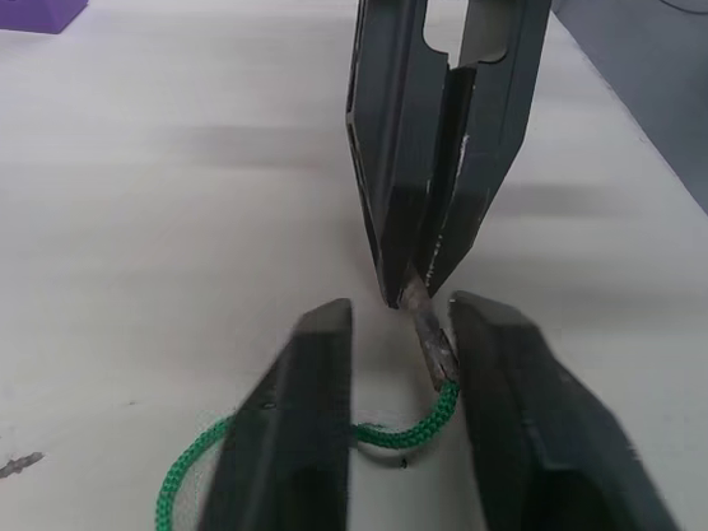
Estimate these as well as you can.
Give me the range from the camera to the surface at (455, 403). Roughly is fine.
91 millimetres

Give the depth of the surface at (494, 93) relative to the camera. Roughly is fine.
90 millimetres

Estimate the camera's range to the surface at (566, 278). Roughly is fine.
125 millimetres

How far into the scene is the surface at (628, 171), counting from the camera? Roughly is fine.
157 millimetres

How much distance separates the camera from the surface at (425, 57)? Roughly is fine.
88 millimetres

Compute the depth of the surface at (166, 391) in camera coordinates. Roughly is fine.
99 millimetres

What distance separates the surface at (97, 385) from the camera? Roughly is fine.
99 millimetres

